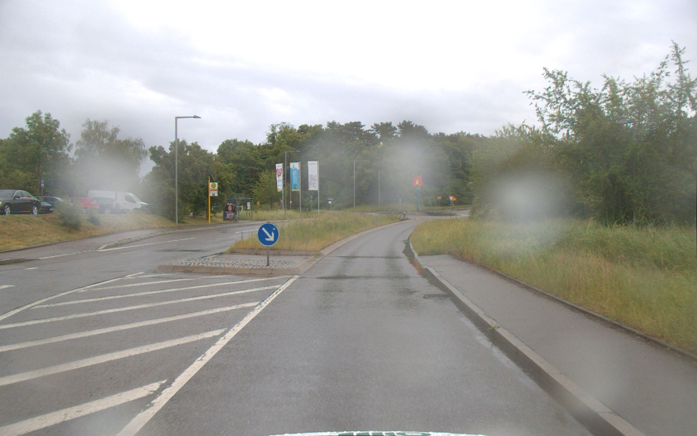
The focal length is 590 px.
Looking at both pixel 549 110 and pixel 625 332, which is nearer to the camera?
pixel 625 332

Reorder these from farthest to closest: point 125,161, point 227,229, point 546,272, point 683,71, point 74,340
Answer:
point 125,161 > point 683,71 > point 227,229 > point 546,272 > point 74,340

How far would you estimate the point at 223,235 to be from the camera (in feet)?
51.1

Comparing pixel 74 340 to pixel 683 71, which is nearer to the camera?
pixel 74 340

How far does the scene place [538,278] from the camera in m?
11.5

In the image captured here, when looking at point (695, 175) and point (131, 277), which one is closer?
point (131, 277)

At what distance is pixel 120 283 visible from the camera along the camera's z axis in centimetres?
1225

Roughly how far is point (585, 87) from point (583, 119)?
155cm

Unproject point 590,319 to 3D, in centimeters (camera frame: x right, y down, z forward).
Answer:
(318, 134, 789)

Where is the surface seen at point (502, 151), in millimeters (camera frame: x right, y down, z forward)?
(10334, -4160, 40850)

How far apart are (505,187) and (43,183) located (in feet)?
133

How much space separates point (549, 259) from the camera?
13.2 metres

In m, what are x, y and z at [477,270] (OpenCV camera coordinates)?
(3.10, 1.35, 14.75)

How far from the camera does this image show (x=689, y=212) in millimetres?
24275

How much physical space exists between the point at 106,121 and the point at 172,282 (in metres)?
72.6

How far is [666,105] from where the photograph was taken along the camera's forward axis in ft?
78.8

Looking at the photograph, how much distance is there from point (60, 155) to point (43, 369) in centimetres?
4387

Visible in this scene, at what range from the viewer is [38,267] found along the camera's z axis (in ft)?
50.8

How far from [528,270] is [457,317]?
4238mm

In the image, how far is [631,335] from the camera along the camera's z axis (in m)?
6.84

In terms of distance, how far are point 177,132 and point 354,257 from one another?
33.6 m

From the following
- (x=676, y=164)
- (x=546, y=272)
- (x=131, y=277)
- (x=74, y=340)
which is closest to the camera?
(x=74, y=340)

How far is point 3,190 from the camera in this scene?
46430 millimetres
